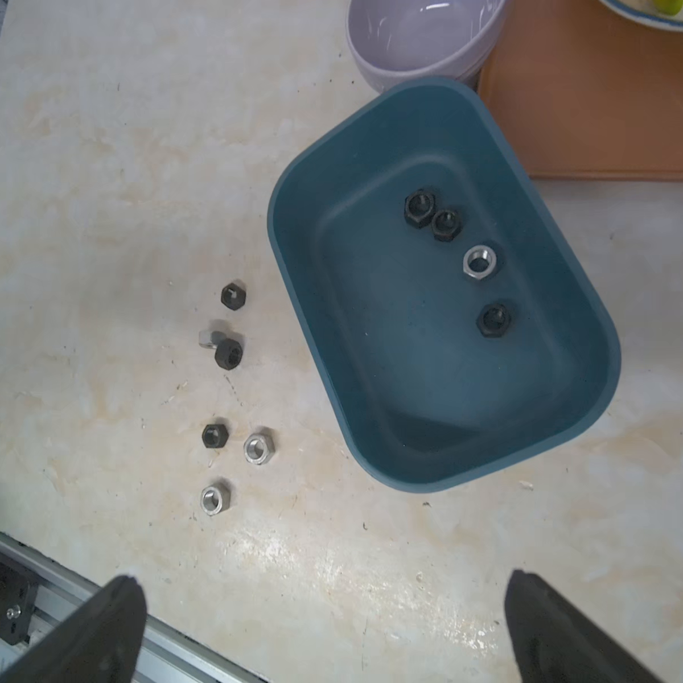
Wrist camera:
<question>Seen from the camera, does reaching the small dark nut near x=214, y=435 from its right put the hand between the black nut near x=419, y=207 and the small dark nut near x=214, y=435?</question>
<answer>yes</answer>
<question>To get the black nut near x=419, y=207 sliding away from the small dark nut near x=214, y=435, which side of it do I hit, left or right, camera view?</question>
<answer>left</answer>
